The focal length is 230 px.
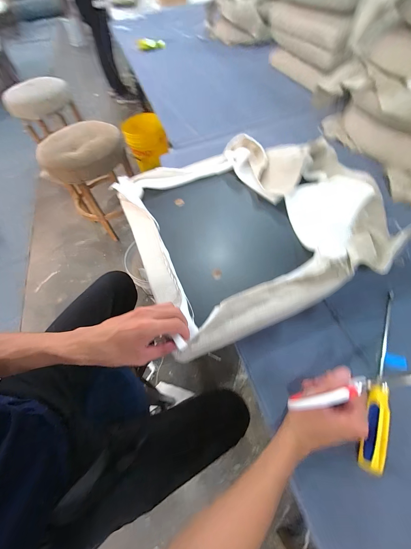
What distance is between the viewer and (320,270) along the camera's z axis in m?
0.38

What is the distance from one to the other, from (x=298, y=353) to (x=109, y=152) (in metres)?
1.28

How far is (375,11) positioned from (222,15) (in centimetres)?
102.4

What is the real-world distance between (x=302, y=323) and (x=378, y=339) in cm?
12.7

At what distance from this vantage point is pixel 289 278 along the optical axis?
390mm

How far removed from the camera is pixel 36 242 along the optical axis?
5.412 feet

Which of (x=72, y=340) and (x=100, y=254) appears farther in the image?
(x=100, y=254)

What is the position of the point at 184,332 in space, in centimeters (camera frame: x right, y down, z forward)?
(-3.0, 8.5, 32.8)

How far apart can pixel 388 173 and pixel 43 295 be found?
172.3 cm

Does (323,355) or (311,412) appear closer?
(311,412)

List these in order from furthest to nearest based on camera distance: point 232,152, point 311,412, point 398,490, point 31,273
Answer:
point 31,273 → point 232,152 → point 398,490 → point 311,412

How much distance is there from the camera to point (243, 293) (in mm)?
375

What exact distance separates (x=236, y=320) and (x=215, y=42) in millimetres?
1594

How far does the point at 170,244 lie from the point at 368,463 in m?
0.50

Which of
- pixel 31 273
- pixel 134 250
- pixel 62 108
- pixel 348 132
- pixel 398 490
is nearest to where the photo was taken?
pixel 398 490

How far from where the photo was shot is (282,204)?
0.48 metres

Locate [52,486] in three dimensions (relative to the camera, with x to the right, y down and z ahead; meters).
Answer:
(-0.233, 0.325, 0.335)

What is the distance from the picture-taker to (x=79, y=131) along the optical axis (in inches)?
51.30

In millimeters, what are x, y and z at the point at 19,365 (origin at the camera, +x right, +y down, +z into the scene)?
(-250, 122, 299)

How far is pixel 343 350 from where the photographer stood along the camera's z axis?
382mm

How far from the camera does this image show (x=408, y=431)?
1.099ft

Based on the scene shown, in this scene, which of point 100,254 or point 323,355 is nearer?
point 323,355

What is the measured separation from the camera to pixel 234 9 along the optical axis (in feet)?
3.79
